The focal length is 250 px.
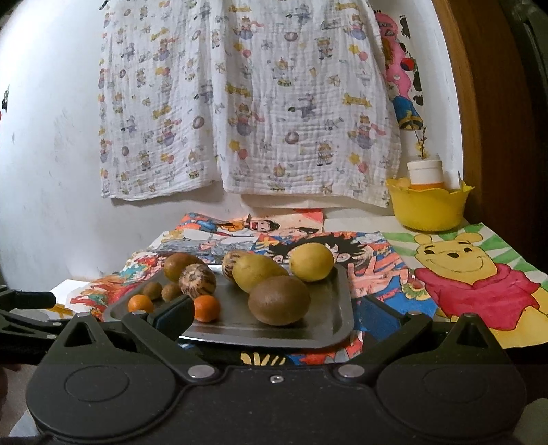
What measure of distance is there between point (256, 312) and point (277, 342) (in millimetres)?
47

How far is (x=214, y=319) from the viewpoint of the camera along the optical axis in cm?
28.6

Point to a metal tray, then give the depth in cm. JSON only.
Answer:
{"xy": [337, 308], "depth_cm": 27.2}

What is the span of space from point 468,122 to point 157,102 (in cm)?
86.9

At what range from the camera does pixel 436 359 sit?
54 mm

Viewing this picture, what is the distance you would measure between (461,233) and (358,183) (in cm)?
28.2

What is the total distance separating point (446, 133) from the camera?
543 millimetres

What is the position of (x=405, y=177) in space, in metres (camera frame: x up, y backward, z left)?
(0.154, -0.600, -0.336)

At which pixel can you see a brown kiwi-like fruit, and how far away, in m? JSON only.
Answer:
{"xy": [279, 300], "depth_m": 0.244}

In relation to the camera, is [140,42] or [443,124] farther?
[140,42]

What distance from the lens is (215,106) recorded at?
594 millimetres

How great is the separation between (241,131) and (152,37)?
1.681 feet

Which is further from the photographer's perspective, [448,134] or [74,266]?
[74,266]

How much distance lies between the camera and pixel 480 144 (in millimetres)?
412

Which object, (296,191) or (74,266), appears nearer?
(296,191)

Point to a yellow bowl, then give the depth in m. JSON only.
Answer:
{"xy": [430, 205], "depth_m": 0.439}

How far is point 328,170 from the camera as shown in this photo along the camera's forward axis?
2.041ft

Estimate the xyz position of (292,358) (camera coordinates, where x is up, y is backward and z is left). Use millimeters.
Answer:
(-109, -211, -13)

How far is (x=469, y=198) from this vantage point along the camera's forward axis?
0.474 metres

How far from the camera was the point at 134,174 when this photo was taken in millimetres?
746
